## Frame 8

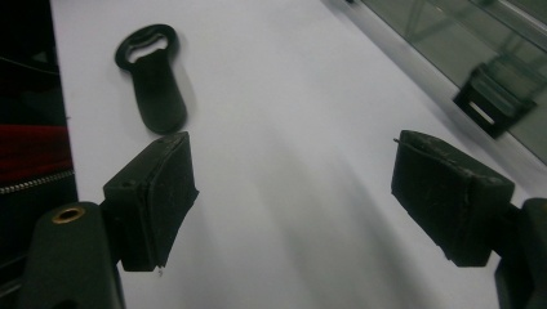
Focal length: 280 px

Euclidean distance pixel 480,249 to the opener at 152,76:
18 cm
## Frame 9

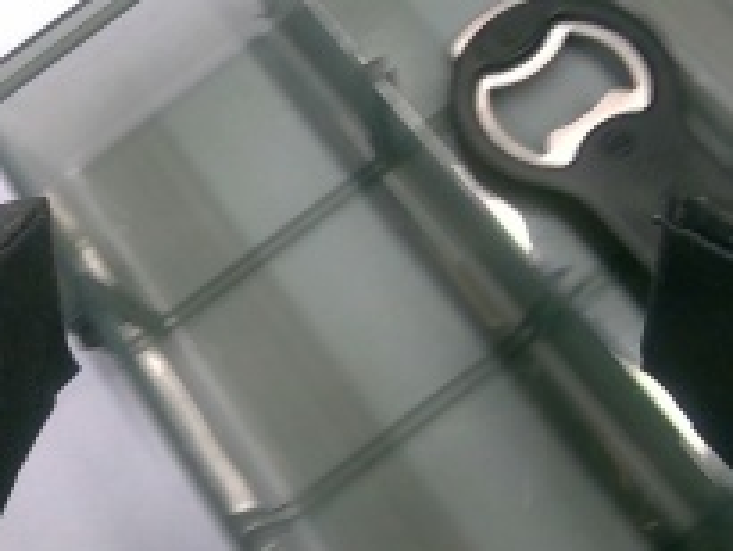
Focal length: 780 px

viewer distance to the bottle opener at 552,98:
18 cm
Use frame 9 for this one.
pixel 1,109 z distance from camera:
15 cm
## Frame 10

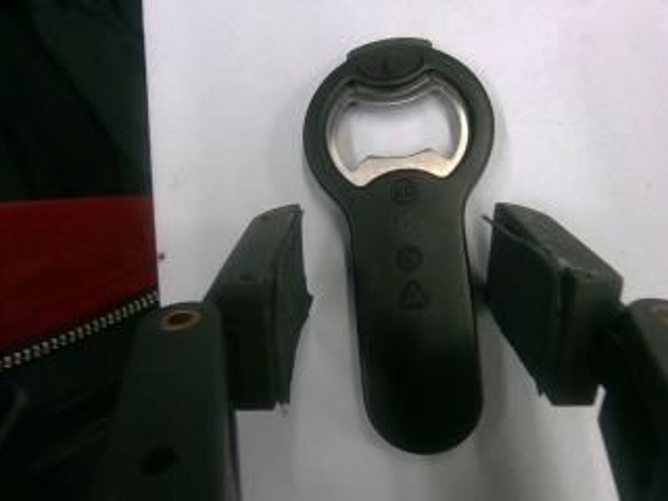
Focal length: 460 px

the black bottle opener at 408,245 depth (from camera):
10 cm
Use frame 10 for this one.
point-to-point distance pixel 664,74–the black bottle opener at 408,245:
8 cm
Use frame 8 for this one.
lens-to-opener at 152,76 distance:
17 cm
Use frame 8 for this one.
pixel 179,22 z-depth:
21 cm
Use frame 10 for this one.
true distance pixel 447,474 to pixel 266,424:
4 cm
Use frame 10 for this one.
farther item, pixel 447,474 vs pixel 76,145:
Pixel 76,145
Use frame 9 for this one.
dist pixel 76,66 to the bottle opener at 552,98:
12 cm
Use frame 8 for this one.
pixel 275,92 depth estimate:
16 cm
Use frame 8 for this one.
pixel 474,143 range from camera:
13 cm
